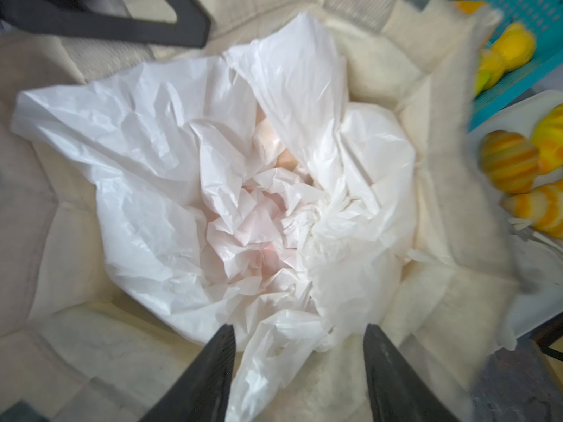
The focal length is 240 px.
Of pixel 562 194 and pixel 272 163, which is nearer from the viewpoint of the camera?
pixel 272 163

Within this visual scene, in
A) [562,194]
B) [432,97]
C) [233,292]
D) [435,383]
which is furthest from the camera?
[562,194]

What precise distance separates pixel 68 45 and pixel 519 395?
54.3 cm

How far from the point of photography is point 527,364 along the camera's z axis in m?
0.299

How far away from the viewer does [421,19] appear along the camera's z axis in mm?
114

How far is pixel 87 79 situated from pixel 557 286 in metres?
0.546

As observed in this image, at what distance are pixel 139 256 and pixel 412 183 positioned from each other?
0.162m

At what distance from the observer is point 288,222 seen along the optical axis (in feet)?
0.575

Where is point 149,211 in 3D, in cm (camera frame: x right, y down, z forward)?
(-7.1, 0.0, 13.4)

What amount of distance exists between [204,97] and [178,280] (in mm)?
98

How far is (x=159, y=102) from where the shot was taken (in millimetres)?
127

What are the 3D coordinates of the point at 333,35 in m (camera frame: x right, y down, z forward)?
(0.033, -0.103, 0.144)

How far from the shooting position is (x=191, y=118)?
0.432ft

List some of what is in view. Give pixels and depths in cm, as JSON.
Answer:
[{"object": "plastic bag", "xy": [191, 164], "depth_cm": 14.1}]

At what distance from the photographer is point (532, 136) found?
342mm

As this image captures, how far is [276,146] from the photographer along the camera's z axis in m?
0.166

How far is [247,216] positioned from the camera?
16.4 centimetres

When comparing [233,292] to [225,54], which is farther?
[233,292]
